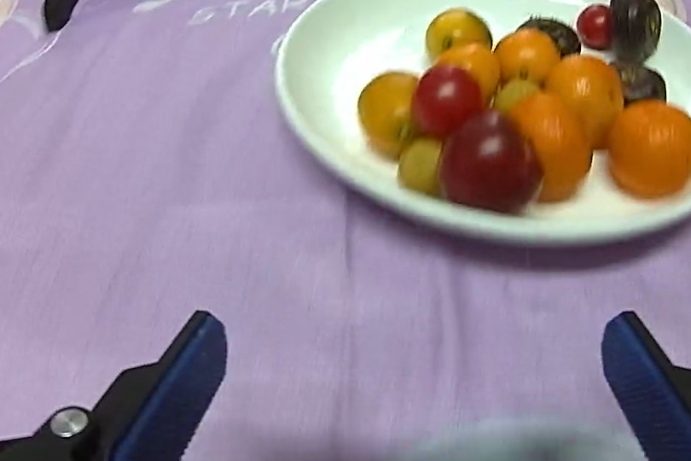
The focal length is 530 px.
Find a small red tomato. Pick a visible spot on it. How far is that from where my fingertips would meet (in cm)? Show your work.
Where the fingertips would meet: pixel (410, 308), depth ≈ 13.1 cm
Small red tomato: pixel (447, 94), depth ≈ 20.1 cm
Ahead = object depth − fingertip depth = 20.1 − 13.1 = 7.0 cm
Right of the fingertips ≈ 1.4 cm
Down from the fingertips ≈ -6.5 cm
Total distance = √(ahead² + right² + down²) = √(7.0² + 1.4² + (-6.5)²) = 9.7 cm
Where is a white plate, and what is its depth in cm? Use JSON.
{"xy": [367, 29], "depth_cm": 31.9}
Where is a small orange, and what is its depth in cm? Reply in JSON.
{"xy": [656, 141], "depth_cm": 20.7}
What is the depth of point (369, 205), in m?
0.229
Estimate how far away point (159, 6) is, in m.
0.362
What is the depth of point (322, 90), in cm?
27.2
